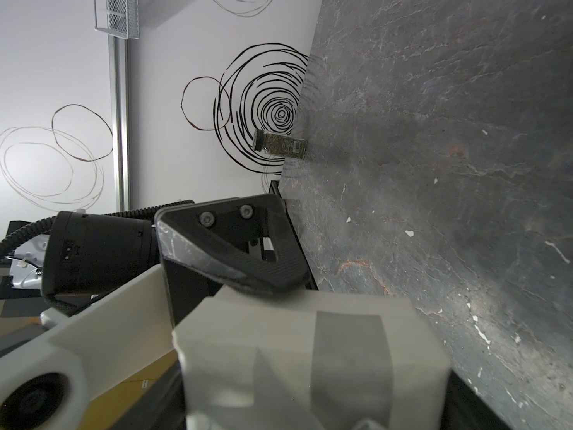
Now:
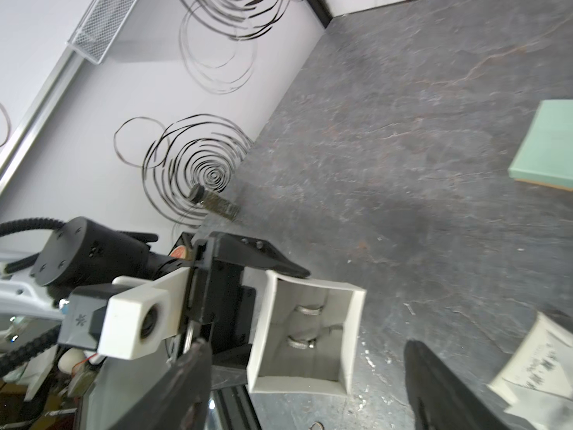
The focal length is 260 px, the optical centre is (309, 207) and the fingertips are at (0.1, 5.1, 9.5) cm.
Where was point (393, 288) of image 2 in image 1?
[519, 216]
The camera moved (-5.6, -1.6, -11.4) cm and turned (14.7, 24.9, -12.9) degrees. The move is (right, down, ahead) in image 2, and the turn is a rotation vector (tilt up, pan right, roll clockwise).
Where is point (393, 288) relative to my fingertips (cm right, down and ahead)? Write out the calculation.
Same point in image 1: (519, 216)
Lens distortion: small
Corrected for the turn = (519, 216) rotated by (-14.7, -24.9, 12.9) degrees = (368, 305)
Disparity in x = 368 - 393 = -25 px
Pixels from centre = 368 - 309 = 59 px
Depth = (focal length · move right - pixels from centre · move ahead) / disparity = (260 · (-5.6) - 59 · (-11.4)) / (-25) = (-1456 - (-672.6)) / (-25) = -783.4 / (-25) = 31.3 cm
Right of the camera ≈ 10.2 cm
Down from the camera ≈ 9.2 cm
Offset = (right, down, depth) - fingertips = (10.2, 9.2, 31.3) - (0.1, 5.1, 9.5) = (10.1, 4.1, 21.8) cm
Between the fingers? no
